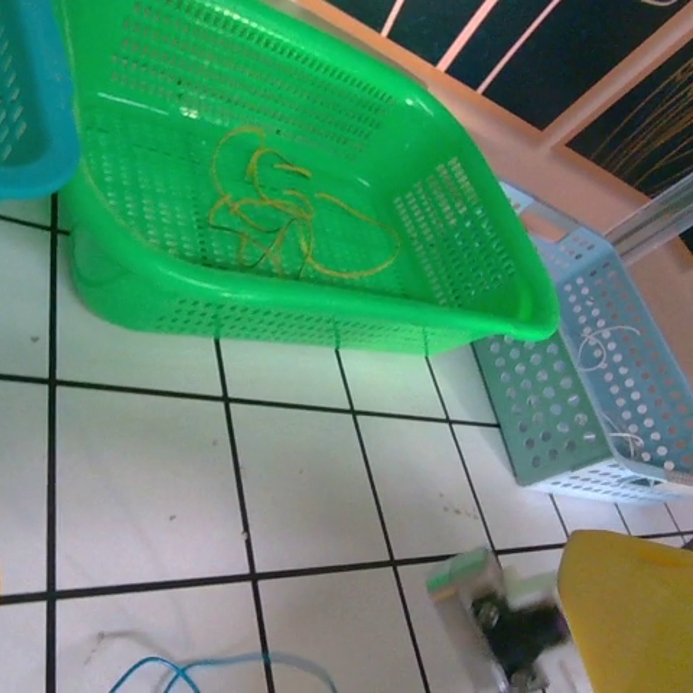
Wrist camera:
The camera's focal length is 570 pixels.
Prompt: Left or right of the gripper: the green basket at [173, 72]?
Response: left

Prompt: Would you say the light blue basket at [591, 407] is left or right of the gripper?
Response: right

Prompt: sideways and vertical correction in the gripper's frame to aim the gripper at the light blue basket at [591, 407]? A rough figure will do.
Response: right by 23 centimetres, down by 15 centimetres

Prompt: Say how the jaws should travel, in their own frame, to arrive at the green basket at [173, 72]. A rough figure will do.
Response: left by 7 centimetres, up by 7 centimetres, forward by 39 centimetres

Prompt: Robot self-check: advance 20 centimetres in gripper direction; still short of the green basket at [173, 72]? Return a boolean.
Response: true

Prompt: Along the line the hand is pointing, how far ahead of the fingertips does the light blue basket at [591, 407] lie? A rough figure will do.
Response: 28 centimetres

